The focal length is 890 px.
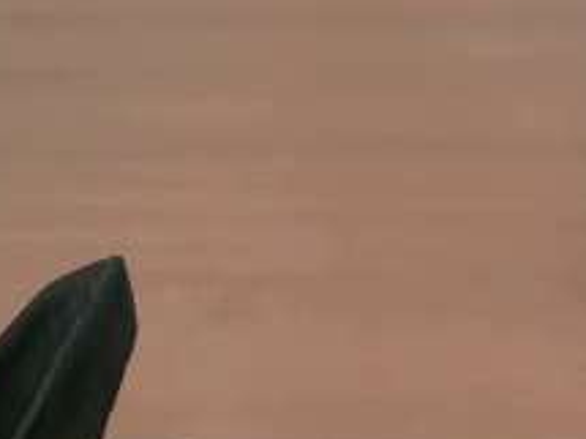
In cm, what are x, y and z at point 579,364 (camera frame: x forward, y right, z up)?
(41.7, 13.9, -7.0)

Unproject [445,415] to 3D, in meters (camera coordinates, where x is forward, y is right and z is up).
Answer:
(0.400, 0.070, -0.090)

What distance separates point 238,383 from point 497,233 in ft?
0.575

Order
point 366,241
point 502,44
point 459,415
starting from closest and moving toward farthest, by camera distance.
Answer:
point 459,415 < point 366,241 < point 502,44

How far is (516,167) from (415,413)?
0.693 ft

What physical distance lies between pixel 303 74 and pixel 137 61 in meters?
0.131

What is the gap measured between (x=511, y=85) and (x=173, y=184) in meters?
0.249

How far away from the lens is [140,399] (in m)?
0.426

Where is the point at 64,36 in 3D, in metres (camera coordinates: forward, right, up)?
(0.758, -0.179, 0.143)

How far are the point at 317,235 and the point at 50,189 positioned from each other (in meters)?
0.177

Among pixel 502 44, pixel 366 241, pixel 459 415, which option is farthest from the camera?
pixel 502 44

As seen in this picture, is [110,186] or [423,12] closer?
[110,186]

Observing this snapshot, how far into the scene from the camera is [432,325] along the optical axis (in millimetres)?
448

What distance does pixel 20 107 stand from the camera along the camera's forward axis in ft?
2.191

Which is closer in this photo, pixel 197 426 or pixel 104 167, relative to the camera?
pixel 197 426

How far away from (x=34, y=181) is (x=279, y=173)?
0.155 metres

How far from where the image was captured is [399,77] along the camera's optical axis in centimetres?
66.0

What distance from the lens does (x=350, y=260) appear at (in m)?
0.497

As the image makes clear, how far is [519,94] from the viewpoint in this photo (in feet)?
2.062

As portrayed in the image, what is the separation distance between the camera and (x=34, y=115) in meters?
0.659

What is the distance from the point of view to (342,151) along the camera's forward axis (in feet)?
1.919

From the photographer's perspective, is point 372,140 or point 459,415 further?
point 372,140

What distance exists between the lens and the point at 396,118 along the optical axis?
614mm
